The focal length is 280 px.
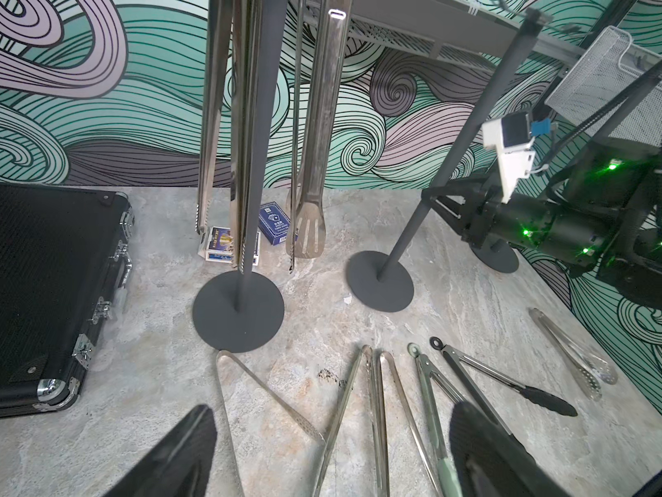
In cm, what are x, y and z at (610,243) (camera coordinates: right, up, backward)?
(28.8, 0.4, -28.4)

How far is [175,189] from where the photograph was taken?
0.584m

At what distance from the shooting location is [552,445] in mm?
444

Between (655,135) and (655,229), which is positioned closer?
(655,229)

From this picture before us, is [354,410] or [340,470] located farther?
[354,410]

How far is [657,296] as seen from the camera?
25.8 centimetres

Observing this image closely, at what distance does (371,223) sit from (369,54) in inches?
12.87

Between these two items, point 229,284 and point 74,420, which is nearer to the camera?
point 74,420

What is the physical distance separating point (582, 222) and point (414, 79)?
1.529 feet

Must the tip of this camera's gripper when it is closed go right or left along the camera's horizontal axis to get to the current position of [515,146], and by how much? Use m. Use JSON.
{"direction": "right", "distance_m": 0.204}

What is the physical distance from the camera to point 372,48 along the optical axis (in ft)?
1.803

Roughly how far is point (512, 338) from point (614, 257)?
1.113 feet

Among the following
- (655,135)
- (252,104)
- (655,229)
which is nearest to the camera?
(252,104)

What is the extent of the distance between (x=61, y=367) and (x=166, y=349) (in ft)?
0.368

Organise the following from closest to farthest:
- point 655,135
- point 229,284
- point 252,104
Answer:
point 252,104 → point 229,284 → point 655,135

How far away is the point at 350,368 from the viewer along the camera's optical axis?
442mm

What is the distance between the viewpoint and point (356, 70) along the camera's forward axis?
57.0cm

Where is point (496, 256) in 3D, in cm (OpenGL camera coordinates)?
(43.1, -2.2, -72.2)

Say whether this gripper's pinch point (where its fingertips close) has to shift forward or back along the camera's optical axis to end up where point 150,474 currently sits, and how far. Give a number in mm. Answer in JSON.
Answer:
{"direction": "back", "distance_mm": 31}

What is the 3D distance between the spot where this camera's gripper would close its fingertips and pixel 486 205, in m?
0.329

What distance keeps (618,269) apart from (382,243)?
40.5 cm

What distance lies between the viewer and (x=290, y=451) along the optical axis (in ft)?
1.168

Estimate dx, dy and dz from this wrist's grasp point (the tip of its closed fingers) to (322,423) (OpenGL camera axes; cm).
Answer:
(-1.2, -17.7, -29.1)

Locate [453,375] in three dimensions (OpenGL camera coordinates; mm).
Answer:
(213, -207, -480)

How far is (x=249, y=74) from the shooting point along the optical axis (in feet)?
0.679

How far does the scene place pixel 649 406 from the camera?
1.794ft

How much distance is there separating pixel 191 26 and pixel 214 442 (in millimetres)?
558
